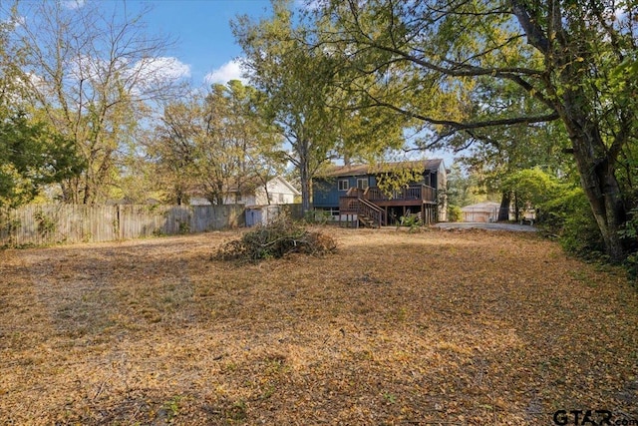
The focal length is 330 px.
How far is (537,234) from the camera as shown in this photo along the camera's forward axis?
12938mm

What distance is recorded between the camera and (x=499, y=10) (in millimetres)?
6066

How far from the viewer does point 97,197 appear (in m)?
14.5

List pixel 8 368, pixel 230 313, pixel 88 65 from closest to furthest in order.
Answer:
pixel 8 368 < pixel 230 313 < pixel 88 65

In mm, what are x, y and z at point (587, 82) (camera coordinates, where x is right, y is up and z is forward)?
(3428, 1667, 4219)

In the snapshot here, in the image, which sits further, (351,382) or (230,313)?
(230,313)

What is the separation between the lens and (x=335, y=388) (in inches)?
87.7

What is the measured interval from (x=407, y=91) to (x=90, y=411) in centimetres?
767

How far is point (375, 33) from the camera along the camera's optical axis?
279 inches

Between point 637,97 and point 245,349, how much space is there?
15.5 ft

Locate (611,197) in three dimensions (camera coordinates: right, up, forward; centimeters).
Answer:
(528, 29, 596)

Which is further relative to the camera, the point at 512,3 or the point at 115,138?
the point at 115,138

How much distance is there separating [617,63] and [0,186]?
1226 centimetres

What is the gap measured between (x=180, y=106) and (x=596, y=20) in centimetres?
1901

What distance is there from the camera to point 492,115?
1376cm

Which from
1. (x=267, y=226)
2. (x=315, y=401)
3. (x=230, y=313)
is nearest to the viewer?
(x=315, y=401)

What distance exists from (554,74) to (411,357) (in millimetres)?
5150

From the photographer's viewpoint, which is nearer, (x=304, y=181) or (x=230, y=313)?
(x=230, y=313)

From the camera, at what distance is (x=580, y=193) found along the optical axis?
8.28 metres

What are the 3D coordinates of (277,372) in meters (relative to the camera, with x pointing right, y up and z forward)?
(-0.31, -1.19, 2.47)

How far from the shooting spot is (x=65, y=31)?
12008 mm

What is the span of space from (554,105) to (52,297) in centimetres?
826

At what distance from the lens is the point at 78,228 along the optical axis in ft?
42.0
